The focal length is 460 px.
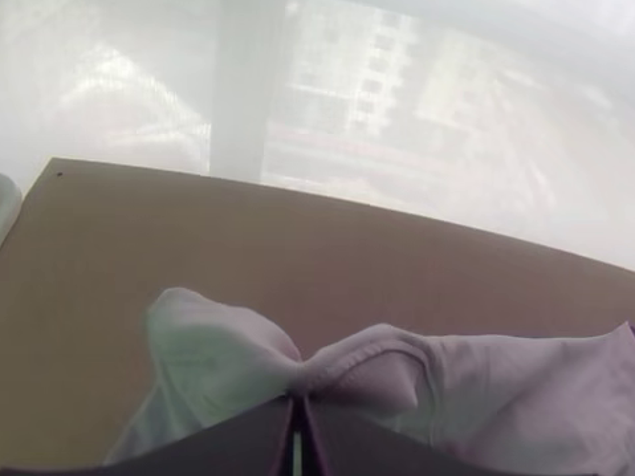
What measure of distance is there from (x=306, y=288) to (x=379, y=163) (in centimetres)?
36.9

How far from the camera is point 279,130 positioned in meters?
0.666

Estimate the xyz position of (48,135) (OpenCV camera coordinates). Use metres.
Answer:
(-0.446, -0.183, 0.661)

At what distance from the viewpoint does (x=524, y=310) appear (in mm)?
413

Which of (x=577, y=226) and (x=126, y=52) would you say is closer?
(x=126, y=52)

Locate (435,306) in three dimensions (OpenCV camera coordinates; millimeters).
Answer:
(105, 60, 395)

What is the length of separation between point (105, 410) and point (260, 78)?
0.479 meters

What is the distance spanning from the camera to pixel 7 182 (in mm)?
386

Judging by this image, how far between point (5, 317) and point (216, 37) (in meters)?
0.434

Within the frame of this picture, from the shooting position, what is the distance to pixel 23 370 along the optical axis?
0.277m

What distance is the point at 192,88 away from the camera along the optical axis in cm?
61.4

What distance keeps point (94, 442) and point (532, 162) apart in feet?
2.252

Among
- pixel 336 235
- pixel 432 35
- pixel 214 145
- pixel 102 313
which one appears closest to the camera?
pixel 102 313

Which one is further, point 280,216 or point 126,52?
point 126,52

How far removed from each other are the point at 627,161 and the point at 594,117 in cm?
11.6

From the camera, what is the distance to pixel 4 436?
239 mm

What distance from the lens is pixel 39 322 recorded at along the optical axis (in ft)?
1.005

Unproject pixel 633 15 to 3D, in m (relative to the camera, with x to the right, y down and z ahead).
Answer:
(0.440, -0.325, 0.471)

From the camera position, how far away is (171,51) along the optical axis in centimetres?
57.1

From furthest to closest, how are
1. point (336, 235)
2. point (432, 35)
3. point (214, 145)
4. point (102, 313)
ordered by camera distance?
1. point (214, 145)
2. point (432, 35)
3. point (336, 235)
4. point (102, 313)

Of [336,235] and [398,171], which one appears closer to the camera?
[336,235]

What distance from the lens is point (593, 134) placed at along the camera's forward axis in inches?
24.13

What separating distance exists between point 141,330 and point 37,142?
543mm
